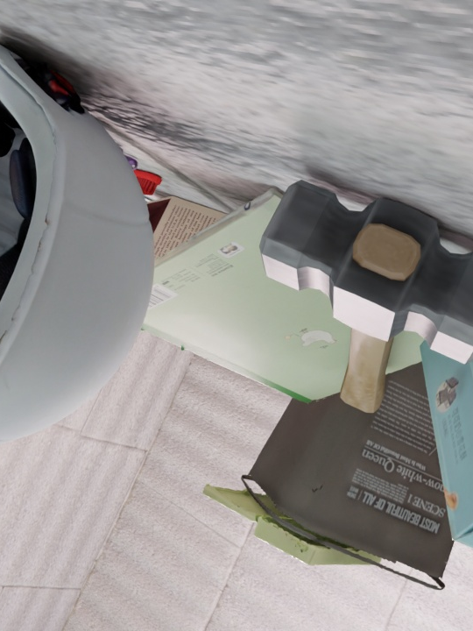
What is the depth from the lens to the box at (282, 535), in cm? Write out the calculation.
Opposite edges: (206, 484), (341, 565)
Real span across the view: about 15.9 cm
Apparent span = sqrt((341 - 206)^2 + (565 - 484)^2) = 157 px
Focal length: about 800 px
Distance from the camera = focal length * real span / apparent span = 800 * 15.9 / 157 = 81.0 cm
